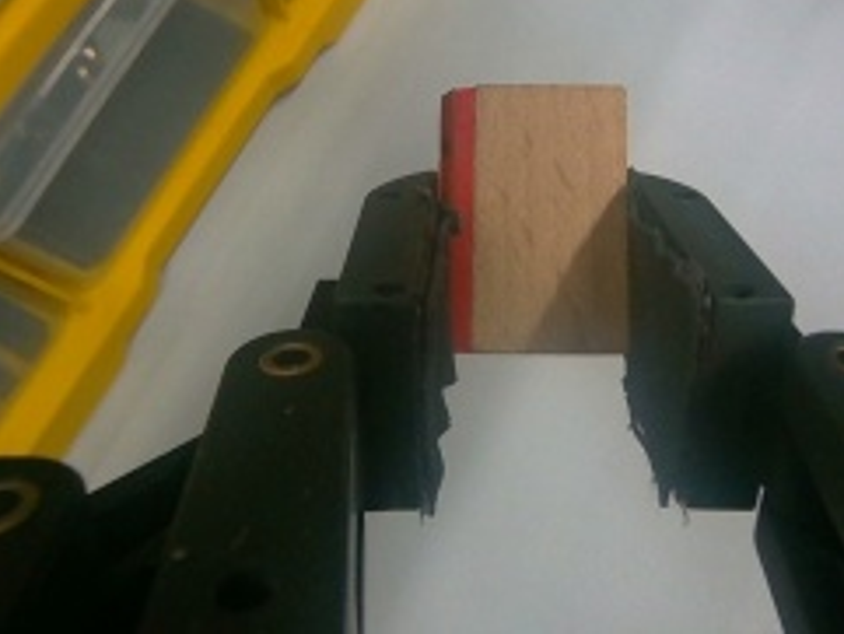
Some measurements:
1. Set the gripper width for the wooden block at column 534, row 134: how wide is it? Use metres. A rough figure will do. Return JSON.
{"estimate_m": 0.02}
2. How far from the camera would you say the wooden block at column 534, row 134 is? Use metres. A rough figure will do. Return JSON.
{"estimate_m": 0.09}
